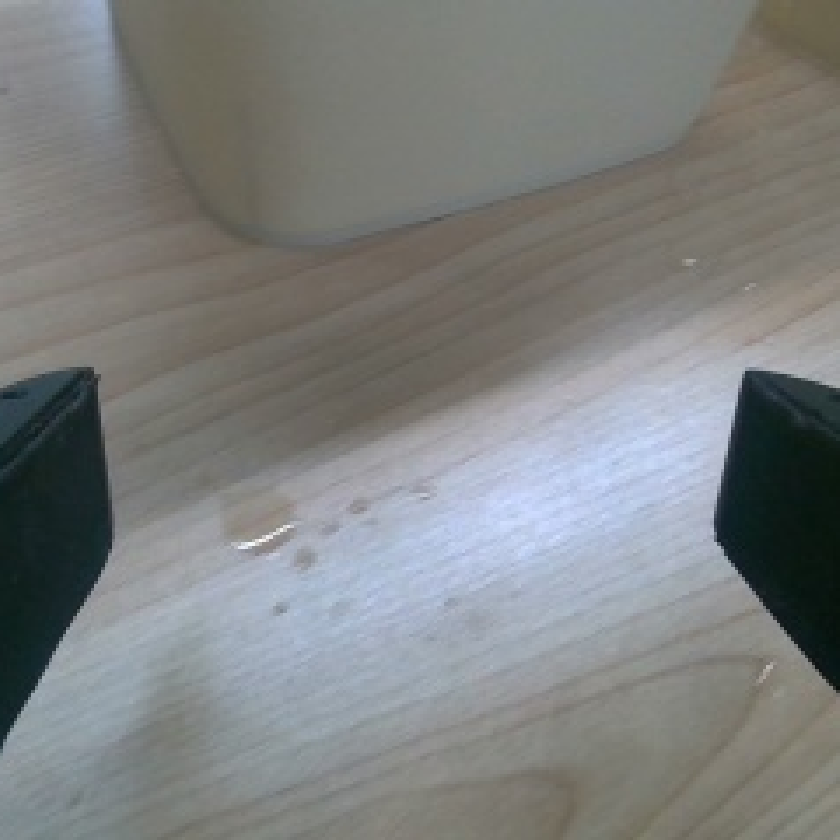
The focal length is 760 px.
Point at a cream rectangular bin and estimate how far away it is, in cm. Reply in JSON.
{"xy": [365, 113], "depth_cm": 15.5}
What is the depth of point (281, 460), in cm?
15.2
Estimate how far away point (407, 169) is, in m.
0.172
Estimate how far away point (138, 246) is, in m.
0.182
